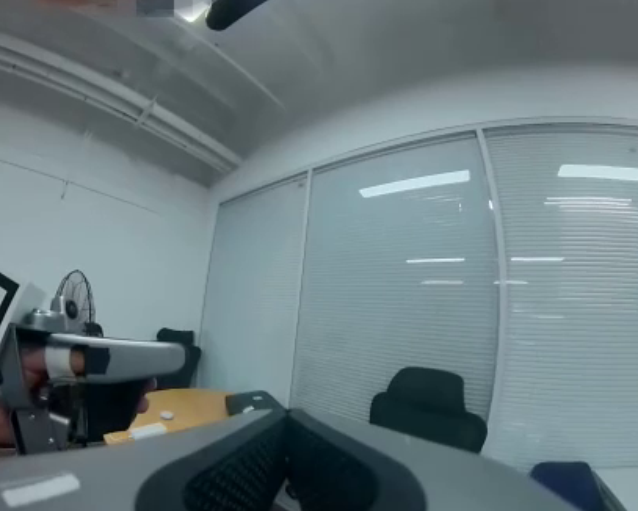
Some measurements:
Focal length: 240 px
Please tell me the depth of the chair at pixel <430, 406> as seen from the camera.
About 81.9 centimeters from the camera.
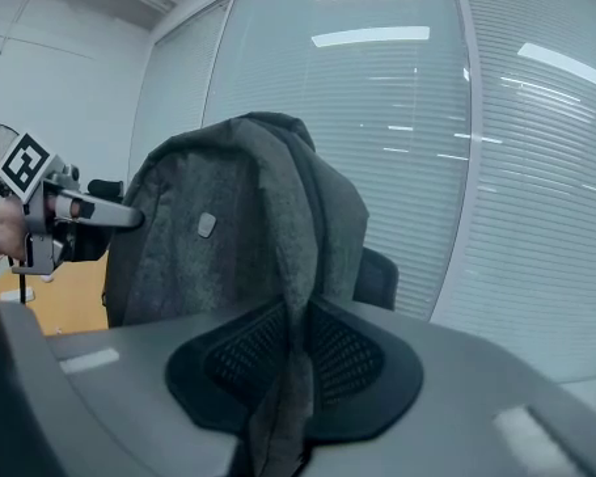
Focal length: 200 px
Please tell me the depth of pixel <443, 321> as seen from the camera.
About 49.9 centimeters from the camera.
